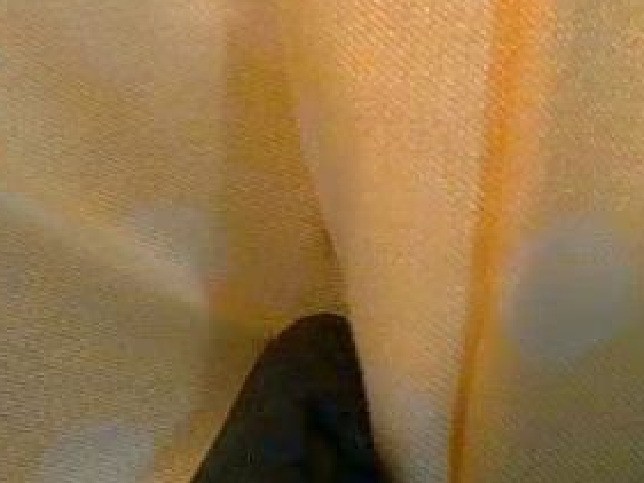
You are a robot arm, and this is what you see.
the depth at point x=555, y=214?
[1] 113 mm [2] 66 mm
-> [2] 66 mm
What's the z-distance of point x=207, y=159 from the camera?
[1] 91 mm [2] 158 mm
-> [1] 91 mm
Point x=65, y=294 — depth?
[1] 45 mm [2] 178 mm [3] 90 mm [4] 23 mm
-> [3] 90 mm
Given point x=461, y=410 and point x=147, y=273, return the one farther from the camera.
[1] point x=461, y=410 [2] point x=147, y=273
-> [2] point x=147, y=273
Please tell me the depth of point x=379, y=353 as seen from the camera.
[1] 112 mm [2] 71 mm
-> [2] 71 mm
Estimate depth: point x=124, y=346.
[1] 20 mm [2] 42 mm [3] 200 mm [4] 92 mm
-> [4] 92 mm
